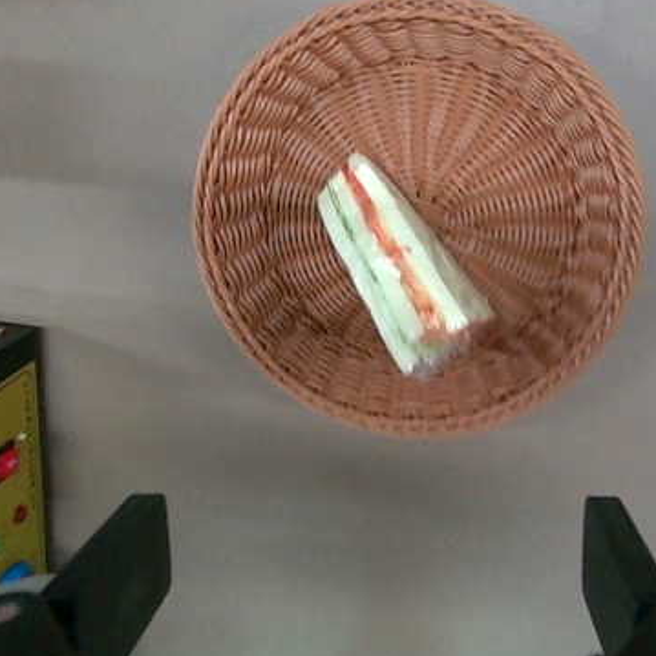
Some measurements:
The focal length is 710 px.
Question: What is the Euclidean distance from the gripper fingertips to the sandwich? Use a full sentence.
Answer: The gap between the jaw tips and the sandwich is about 0.265 m.

Question: What is the separation between the fingertips and the basket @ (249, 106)? Use a full sentence.
Answer: The straight-line distance between the gripper tips and the basket is 0.342 m.

